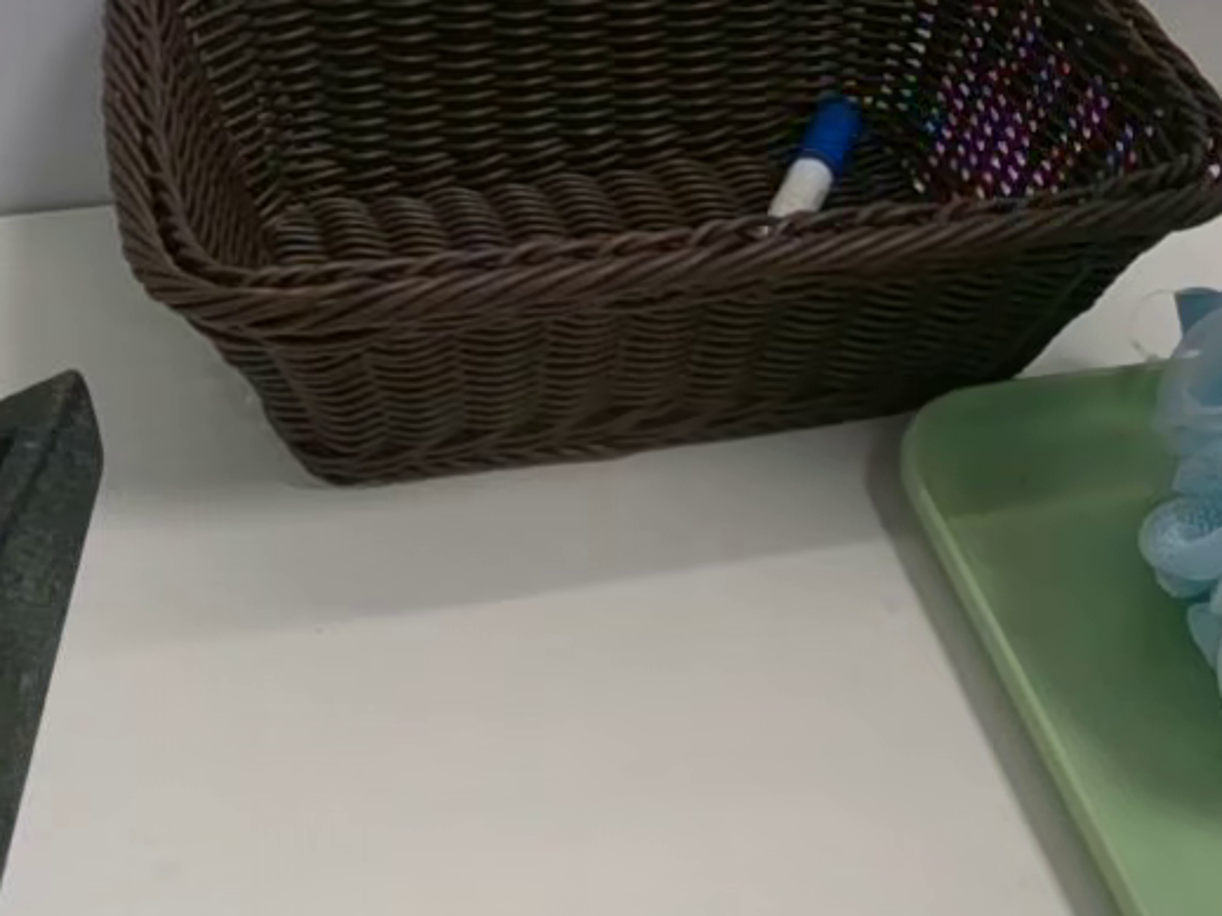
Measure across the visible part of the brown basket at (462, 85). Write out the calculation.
Actual size ≈ 29.5 cm
Edge pixels: (118, 213), (1211, 92)
Size in pixels = √((1211 − 118)² + (213 − 92)²) = 1100 px
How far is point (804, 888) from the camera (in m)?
0.352
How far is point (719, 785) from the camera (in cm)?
37.3
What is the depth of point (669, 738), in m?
0.383
